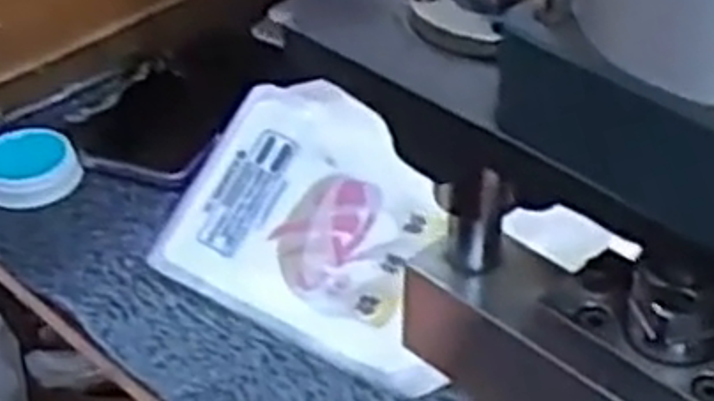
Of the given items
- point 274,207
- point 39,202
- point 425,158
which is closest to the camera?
point 425,158

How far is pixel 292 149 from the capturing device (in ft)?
2.294

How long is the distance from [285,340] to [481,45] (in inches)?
12.81

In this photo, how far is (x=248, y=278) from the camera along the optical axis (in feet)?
2.238

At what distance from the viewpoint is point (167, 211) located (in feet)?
2.458

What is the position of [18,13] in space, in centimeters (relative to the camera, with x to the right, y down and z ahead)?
(-22.1, -12.2, 79.2)

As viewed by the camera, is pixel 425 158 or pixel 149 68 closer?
pixel 425 158

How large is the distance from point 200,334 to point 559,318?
30.6 cm

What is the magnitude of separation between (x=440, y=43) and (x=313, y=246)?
0.326 m

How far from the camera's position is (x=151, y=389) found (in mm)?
631

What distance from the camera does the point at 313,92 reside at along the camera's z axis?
0.719 meters

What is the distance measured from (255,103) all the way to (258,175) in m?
0.056

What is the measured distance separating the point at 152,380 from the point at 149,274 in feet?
0.262

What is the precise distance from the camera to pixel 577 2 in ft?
1.040

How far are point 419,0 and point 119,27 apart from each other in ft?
1.629

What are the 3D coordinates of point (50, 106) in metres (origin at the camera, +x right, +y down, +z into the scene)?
(-0.208, -0.064, 0.822)

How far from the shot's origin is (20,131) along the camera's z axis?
2.580 ft

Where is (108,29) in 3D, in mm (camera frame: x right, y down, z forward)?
(-170, -117, 831)

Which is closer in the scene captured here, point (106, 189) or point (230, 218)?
point (230, 218)

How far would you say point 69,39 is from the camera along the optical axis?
0.815 meters

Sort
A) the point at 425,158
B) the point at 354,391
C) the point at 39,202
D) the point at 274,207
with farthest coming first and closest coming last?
the point at 39,202 → the point at 274,207 → the point at 354,391 → the point at 425,158

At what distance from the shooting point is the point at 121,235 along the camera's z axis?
28.72 inches

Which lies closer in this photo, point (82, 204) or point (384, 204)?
point (384, 204)
